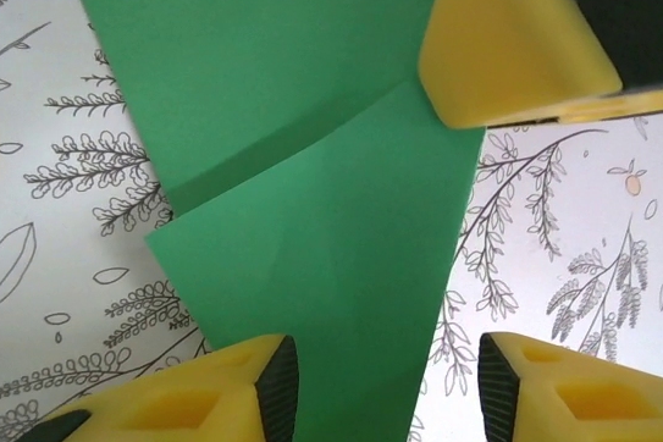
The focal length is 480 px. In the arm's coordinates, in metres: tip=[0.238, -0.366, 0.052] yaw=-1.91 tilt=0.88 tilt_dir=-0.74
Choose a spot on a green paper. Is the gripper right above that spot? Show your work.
Green paper: pixel (303, 131)
Spot straight below the gripper: (354, 353)
Offset right in the picture ≈ -0.012 m
Offset up in the picture ≈ 0.057 m
Picture right, in the arm's axes = (cos(yaw), sin(yaw)) = (cos(-1.91), sin(-1.91)) = (-0.333, -0.943)
Picture up, in the arm's axes = (-sin(yaw), cos(yaw)) = (0.943, -0.333)
Move = offset right × picture right + offset up × picture up = -0.012 × (-0.333, -0.943) + 0.057 × (0.943, -0.333) = (0.058, -0.008) m
New position = tip + move = (0.238, -0.366) + (0.058, -0.008) = (0.296, -0.374) m
Length of the move = √(0.058² + (-0.008)²) = 0.059 m
Lined up (within 0.02 m)? 0.059 ≥ 0.02, so no
